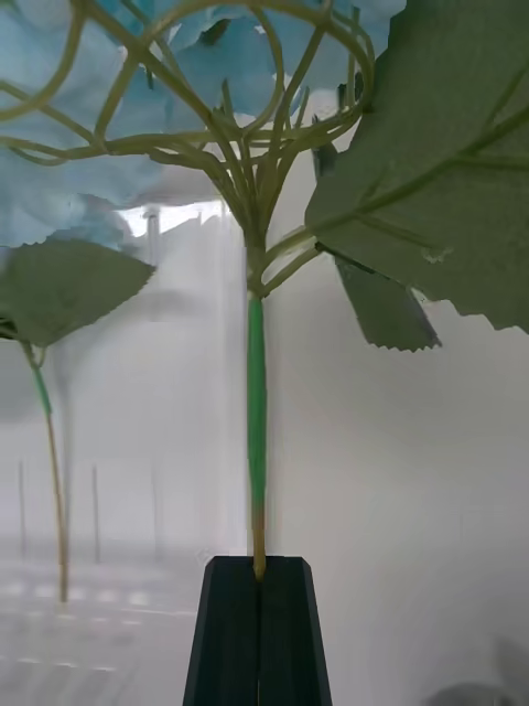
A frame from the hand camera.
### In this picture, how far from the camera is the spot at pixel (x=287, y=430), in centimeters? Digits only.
30.4

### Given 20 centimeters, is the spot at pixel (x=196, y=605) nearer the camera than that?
no

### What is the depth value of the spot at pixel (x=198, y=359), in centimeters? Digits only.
30.5

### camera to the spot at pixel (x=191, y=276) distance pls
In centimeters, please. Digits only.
30.3

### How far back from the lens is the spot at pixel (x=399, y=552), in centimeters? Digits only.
29.5

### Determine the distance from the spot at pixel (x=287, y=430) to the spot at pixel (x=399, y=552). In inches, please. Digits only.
4.5

